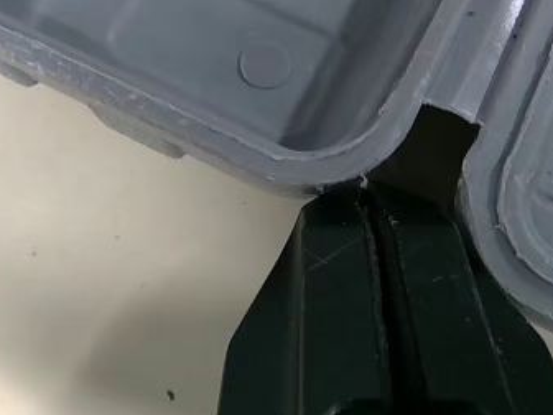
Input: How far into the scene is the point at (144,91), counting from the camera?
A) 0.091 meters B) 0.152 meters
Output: A
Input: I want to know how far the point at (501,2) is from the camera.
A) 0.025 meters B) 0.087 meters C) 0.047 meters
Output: B
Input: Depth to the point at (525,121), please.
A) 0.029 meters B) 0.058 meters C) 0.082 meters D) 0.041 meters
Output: C
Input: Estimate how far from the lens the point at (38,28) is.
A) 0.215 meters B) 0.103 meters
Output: B
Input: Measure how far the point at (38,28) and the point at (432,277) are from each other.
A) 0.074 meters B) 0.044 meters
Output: A
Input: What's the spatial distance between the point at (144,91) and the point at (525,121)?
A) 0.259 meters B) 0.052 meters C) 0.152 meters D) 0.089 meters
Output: B
